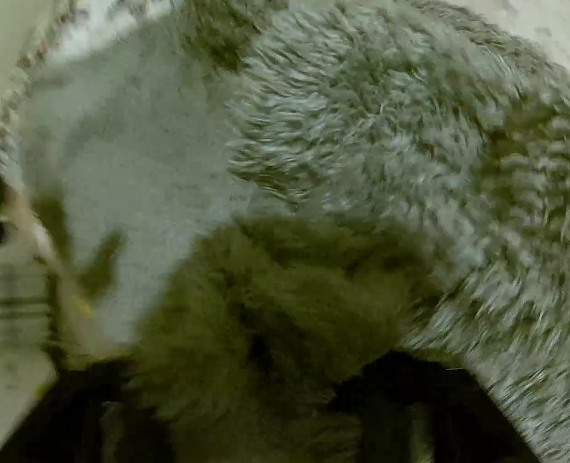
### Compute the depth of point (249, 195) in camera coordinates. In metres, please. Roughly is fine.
Roughly 0.10 metres from the viewpoint.

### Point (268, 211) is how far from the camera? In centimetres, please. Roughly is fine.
It's roughly 9 centimetres from the lens.

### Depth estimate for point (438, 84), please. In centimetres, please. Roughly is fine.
Its depth is about 7 centimetres.

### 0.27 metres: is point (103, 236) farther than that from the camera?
No

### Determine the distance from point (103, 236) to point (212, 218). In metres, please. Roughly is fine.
Approximately 0.07 metres.

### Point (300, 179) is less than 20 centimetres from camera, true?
Yes

